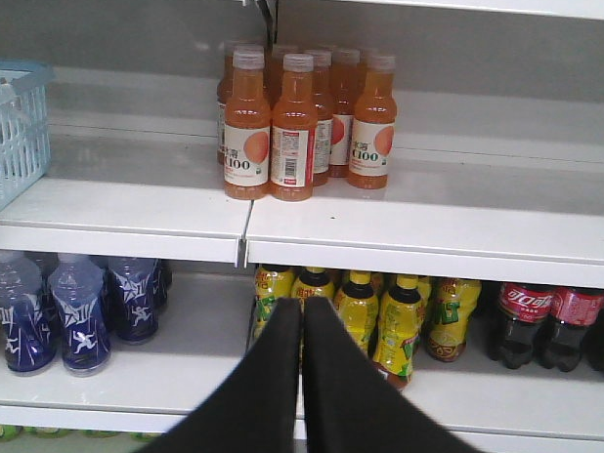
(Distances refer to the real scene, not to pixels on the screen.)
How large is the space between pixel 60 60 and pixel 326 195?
0.53 m

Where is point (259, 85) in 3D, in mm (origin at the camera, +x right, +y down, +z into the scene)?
(-56, -185, 629)

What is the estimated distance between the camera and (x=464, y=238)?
2.051ft

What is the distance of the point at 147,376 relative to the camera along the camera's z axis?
78.0cm

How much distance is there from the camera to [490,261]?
0.59m

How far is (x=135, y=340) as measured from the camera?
834 mm

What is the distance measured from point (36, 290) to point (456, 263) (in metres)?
0.59

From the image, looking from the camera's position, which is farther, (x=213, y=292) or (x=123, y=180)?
(x=213, y=292)

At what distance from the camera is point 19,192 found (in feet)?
2.08

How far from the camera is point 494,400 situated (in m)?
0.79

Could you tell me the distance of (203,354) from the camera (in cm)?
83.2

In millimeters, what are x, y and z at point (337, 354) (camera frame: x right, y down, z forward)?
(6, 23, 89)

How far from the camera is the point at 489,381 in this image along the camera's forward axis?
82.1 centimetres

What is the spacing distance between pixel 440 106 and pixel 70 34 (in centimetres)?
64.7

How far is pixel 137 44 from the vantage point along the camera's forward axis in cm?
81.8

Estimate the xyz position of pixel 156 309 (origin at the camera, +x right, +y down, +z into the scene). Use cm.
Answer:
(-26.0, 15.0, 87.3)

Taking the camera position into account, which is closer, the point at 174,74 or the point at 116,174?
the point at 116,174

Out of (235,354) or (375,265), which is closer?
(375,265)

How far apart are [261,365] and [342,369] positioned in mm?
14

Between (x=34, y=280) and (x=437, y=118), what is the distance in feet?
2.32

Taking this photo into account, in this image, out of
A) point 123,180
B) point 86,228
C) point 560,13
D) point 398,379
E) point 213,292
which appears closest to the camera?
point 560,13

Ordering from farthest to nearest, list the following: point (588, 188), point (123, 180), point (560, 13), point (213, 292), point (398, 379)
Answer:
point (213, 292)
point (588, 188)
point (398, 379)
point (123, 180)
point (560, 13)

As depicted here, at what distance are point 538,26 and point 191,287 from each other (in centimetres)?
79.2
